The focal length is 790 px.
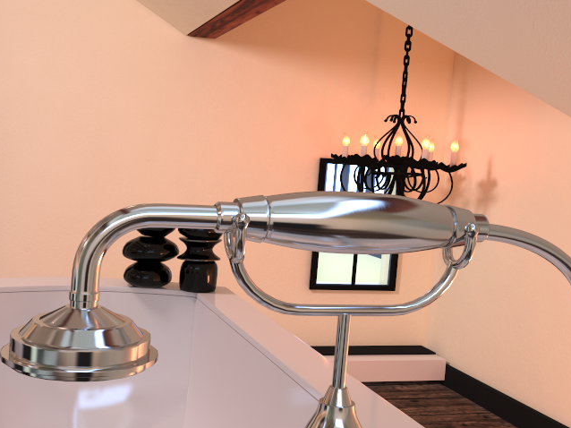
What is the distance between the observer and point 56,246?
3432 mm

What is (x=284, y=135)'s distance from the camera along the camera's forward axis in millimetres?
3714

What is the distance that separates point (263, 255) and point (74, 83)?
1163 mm

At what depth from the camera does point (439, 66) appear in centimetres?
394

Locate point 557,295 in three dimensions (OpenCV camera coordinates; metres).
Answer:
(1.05, 0.32, 3.13)

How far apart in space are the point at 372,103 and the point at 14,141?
167cm

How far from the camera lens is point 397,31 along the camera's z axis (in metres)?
3.86

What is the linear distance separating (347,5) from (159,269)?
2.08 meters

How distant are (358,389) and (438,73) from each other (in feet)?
9.36

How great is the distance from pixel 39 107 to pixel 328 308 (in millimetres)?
3182

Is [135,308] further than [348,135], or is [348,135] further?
[348,135]

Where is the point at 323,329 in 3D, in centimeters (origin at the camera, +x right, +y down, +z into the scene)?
(18, 56, 389)

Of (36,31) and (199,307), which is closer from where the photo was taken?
(199,307)

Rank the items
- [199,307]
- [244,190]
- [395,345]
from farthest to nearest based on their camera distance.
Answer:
[395,345]
[244,190]
[199,307]

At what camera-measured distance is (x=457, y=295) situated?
3.81 metres

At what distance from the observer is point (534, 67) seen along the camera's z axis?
154 centimetres

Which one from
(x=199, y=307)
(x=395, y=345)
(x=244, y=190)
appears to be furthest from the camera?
(x=395, y=345)

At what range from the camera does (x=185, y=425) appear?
6.80ft

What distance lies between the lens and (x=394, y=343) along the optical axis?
13.2 ft

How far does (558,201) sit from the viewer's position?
3149 mm

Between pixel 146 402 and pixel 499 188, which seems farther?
pixel 499 188

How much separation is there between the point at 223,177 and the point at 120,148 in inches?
19.2

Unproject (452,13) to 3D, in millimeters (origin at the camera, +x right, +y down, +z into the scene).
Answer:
(346, -415, 1656)
